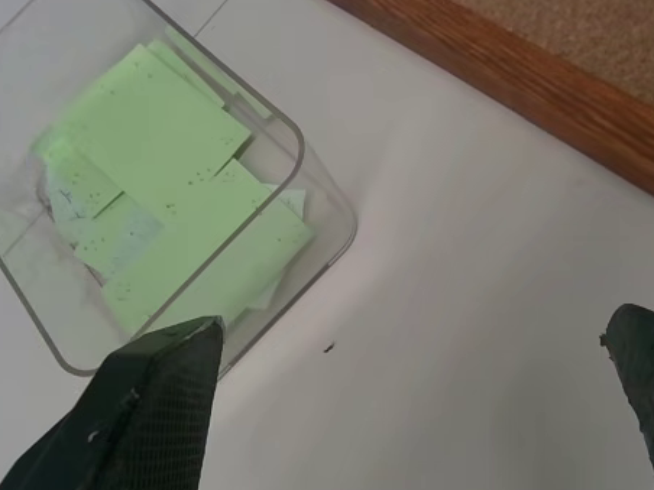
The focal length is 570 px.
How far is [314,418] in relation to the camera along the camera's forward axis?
192 mm

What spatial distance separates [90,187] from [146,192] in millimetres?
28

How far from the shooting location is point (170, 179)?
23.6cm

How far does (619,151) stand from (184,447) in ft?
0.531

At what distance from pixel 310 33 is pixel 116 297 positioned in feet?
0.447

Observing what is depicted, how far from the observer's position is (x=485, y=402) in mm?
171

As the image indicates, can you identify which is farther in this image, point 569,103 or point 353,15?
point 353,15

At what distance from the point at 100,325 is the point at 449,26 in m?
0.172

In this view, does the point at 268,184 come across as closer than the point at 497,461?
No

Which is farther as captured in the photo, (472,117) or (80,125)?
(80,125)

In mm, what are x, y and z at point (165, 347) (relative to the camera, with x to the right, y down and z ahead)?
(-22, 14, 80)

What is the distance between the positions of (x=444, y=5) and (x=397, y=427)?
161mm

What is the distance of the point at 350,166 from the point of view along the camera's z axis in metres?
0.225

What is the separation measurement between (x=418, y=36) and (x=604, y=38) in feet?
0.223

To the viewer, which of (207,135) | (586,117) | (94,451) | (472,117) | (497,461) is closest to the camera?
(94,451)

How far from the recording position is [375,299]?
20.1 centimetres

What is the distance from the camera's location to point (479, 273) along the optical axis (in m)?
0.190

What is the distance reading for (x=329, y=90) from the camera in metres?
0.240

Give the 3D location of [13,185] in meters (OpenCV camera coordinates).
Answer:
(-0.132, -0.025, 0.253)

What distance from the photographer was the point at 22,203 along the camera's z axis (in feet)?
0.826

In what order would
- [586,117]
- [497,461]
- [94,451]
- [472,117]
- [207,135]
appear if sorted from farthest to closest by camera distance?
[207,135], [472,117], [586,117], [497,461], [94,451]

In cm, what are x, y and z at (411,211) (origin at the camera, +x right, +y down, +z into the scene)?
(3.1, -1.2, 20.9)

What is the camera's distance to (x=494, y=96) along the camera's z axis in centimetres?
21.0
